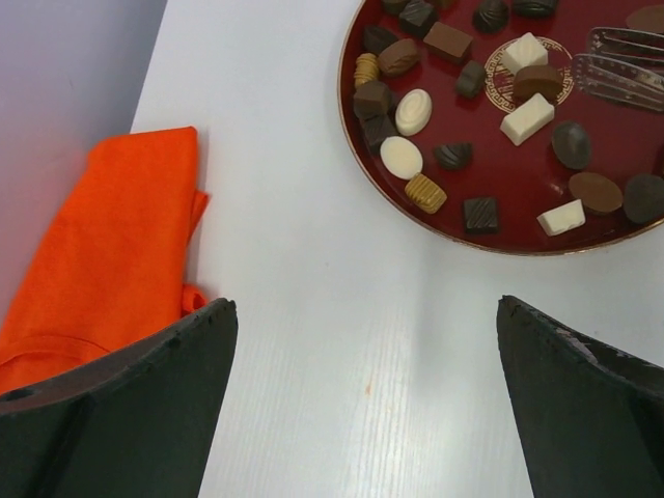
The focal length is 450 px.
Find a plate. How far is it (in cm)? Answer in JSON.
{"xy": [518, 175], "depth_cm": 33.8}
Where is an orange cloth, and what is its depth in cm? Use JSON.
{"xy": [103, 295], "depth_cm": 38.2}
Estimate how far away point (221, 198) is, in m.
0.402
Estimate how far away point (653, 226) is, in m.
0.288
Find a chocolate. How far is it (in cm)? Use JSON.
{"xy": [447, 42], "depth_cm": 36.4}
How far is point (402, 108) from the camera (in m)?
0.361
